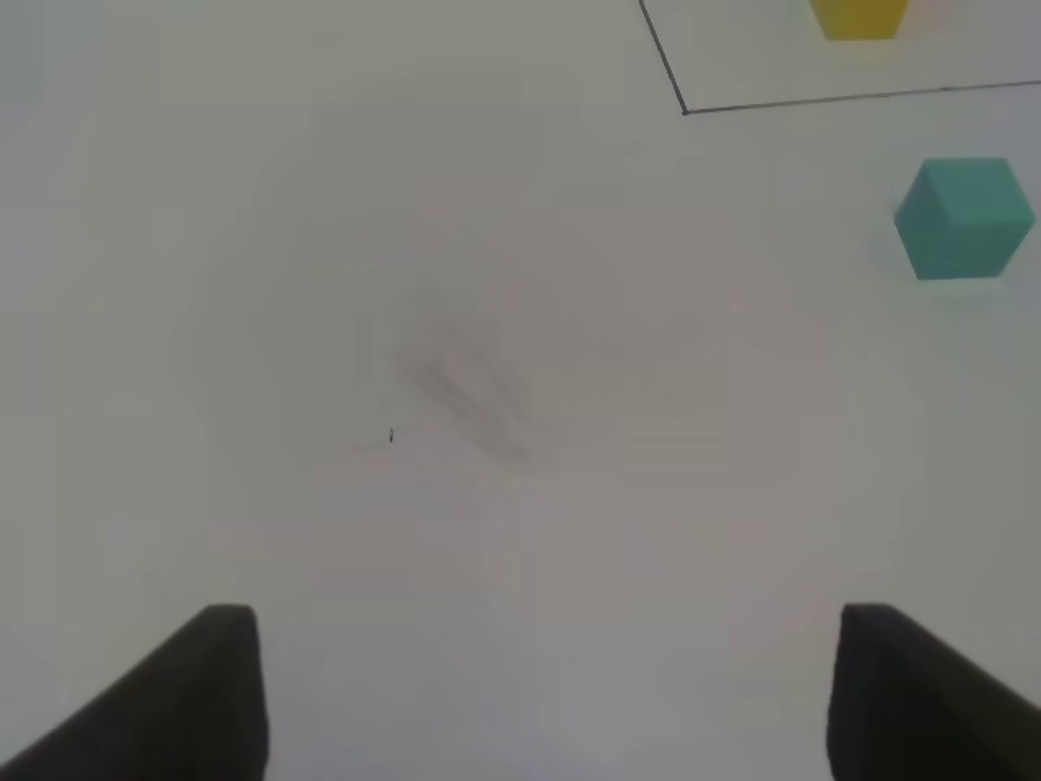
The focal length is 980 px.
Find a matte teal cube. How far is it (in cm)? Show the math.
Pixel: (963, 217)
Endpoints: (962, 159), (966, 279)
Size in pixels = √((966 − 962)² + (279 − 159)²) = 120 px
True size ≈ 5.6 cm
Depth = focal length × true size / size in pixels = 980 × 5.6 / 120 = 45.7 cm
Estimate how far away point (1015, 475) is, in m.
0.415
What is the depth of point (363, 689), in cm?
34.8
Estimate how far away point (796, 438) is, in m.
0.419
